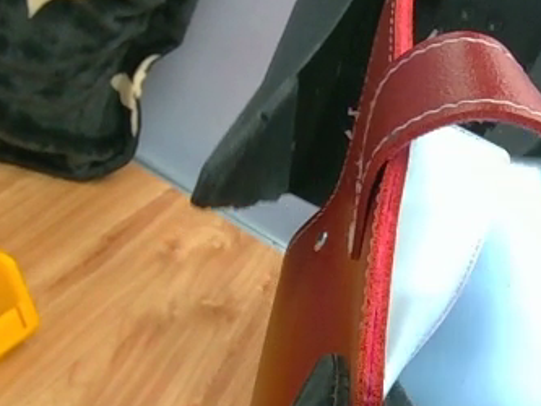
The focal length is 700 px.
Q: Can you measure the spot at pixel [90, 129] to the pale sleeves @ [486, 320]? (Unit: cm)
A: 75.3 cm
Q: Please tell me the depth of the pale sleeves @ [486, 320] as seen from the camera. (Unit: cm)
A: 14.7 cm
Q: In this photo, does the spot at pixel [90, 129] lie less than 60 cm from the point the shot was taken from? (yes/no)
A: no
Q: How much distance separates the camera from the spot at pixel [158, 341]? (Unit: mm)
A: 724 mm
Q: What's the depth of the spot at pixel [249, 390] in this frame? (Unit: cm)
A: 71.8 cm
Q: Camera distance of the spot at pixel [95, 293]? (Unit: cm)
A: 74.3 cm
